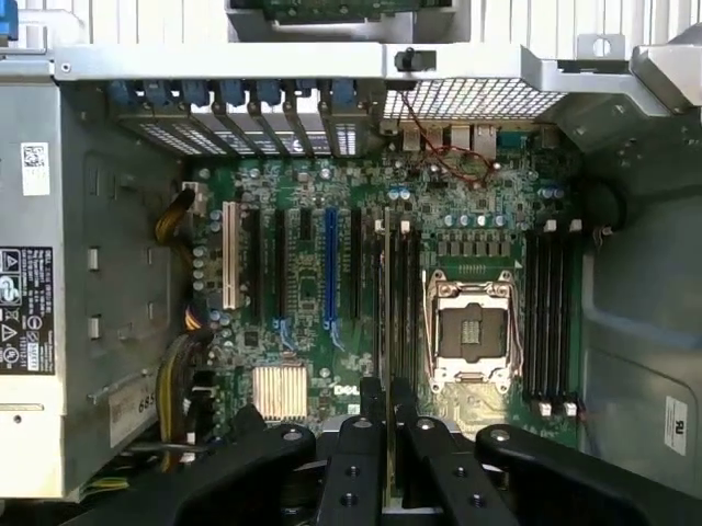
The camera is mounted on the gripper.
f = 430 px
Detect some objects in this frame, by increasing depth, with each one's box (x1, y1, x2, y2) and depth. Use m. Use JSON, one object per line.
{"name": "blue plastic part", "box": [219, 80, 246, 107], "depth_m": 0.233}
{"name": "blue plastic part", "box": [331, 79, 356, 106], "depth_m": 0.233}
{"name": "blue plastic part", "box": [257, 80, 282, 106], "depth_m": 0.233}
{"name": "blue plastic part", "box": [182, 80, 210, 107], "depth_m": 0.234}
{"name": "blue plastic part", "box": [107, 81, 138, 106], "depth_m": 0.234}
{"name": "blue plastic part", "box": [144, 80, 174, 106], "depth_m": 0.234}
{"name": "blue plastic part", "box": [295, 79, 317, 98], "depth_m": 0.239}
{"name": "blue plastic part", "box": [329, 321, 346, 351], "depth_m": 0.348}
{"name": "blue plastic part", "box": [324, 208, 339, 330], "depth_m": 0.348}
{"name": "green circuit board", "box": [191, 133, 579, 446], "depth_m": 0.353}
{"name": "silver finned heatsink", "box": [252, 366, 307, 421], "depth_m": 0.356}
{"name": "blue plastic part", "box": [279, 319, 297, 352], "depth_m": 0.357}
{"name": "silver CPU socket", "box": [428, 271, 516, 393], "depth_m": 0.357}

